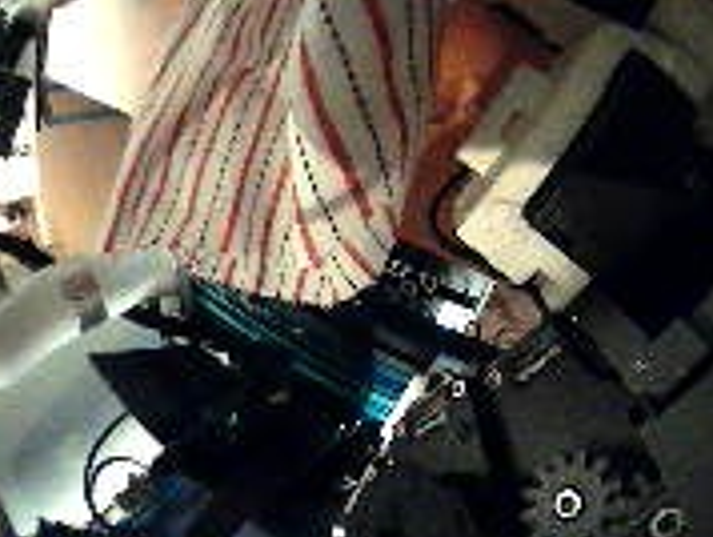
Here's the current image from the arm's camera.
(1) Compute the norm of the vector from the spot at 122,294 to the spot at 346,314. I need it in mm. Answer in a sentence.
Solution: distance from the spot at 122,294 to the spot at 346,314 is roughly 287 mm
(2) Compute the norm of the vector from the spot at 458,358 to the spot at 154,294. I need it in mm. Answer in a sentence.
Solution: distance from the spot at 458,358 to the spot at 154,294 is roughly 398 mm
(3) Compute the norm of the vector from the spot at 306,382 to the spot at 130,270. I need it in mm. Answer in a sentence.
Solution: distance from the spot at 306,382 to the spot at 130,270 is roughly 269 mm
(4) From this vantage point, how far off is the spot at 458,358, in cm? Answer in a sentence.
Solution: Looking through the camera, the spot at 458,358 is about 26.2 cm away.
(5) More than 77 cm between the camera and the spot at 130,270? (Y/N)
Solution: N.
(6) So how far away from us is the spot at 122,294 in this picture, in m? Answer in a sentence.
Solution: The z-distance from the camera to the spot at 122,294 is 0.329 m.
